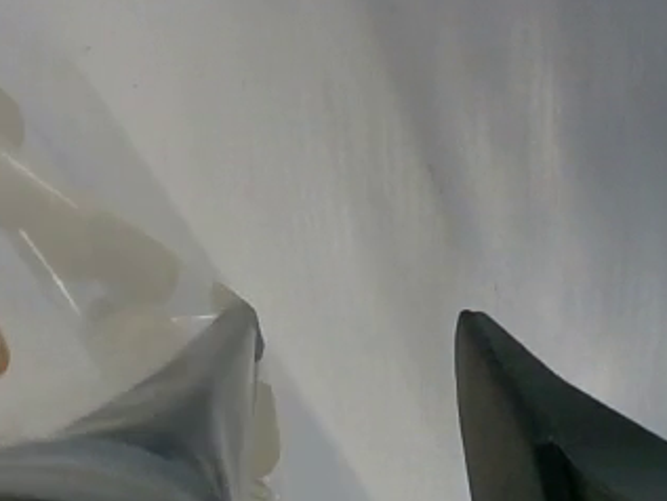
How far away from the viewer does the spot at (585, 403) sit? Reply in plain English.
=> Roughly 0.101 m from the viewpoint.
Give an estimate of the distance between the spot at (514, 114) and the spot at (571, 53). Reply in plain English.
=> About 0.021 m, straight-line.
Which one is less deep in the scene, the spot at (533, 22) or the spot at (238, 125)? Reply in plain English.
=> It looks like the spot at (533, 22) is nearer.
